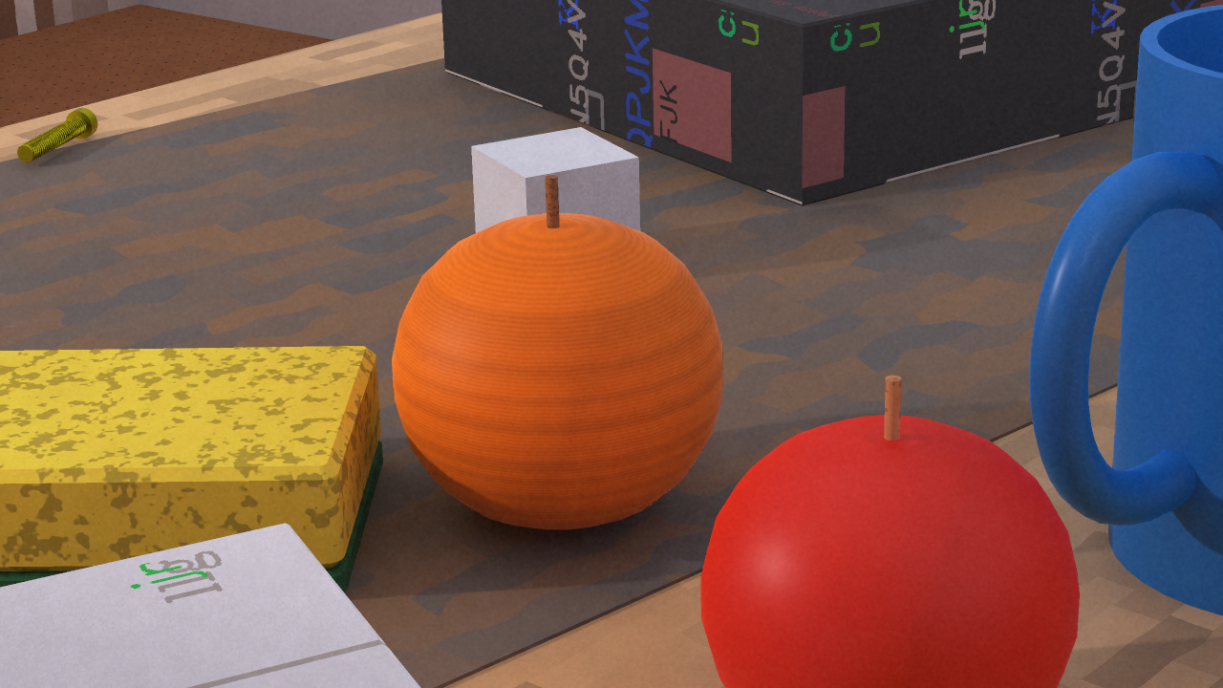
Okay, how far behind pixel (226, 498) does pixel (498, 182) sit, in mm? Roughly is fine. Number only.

159

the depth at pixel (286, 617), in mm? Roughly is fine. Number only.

269

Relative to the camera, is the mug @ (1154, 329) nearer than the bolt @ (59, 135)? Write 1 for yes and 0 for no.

1

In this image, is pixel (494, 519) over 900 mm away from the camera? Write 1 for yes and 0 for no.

0

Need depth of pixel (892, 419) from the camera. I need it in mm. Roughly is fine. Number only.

353

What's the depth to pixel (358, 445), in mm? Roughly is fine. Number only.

446

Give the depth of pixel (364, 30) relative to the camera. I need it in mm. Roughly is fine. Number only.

4099

